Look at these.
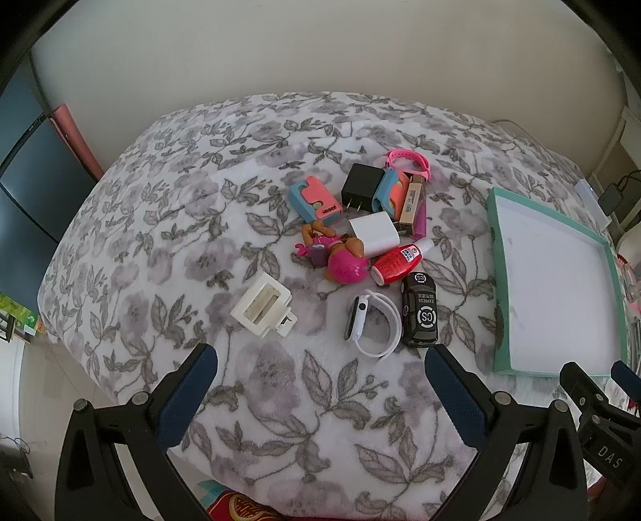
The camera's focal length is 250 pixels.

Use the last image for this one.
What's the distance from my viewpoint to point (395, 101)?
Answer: Looks like 42.1 centimeters.
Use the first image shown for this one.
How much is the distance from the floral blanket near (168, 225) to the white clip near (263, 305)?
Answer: Close to 22.4 centimeters.
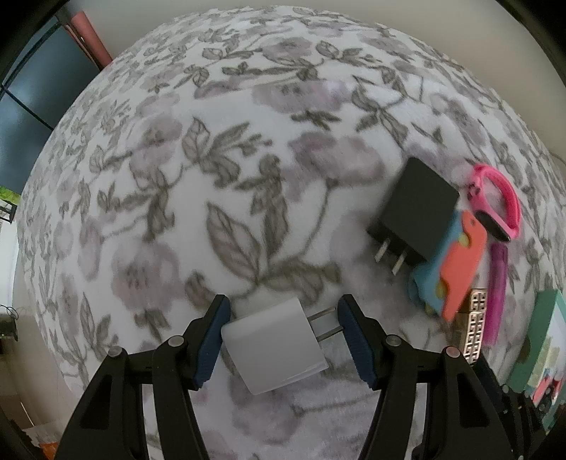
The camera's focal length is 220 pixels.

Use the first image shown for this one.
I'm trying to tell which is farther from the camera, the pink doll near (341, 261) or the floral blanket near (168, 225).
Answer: It would be the floral blanket.
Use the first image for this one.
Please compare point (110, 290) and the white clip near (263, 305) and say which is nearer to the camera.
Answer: The white clip near (263, 305) is nearer the lens.
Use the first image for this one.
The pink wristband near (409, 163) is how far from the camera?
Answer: It's about 31.1 centimeters away.
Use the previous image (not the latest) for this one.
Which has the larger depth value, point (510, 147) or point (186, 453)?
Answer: The farther one is point (510, 147).
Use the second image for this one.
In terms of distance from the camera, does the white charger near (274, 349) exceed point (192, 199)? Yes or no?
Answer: No
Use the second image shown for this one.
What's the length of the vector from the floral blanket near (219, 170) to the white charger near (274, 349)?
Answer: About 12.3 centimeters, straight-line.
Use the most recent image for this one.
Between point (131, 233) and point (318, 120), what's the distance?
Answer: About 17.4 centimeters apart.
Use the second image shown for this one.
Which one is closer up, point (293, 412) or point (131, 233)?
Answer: Point (293, 412) is nearer the lens.
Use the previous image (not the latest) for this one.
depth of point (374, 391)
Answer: Somewhere near 19.9 centimeters.
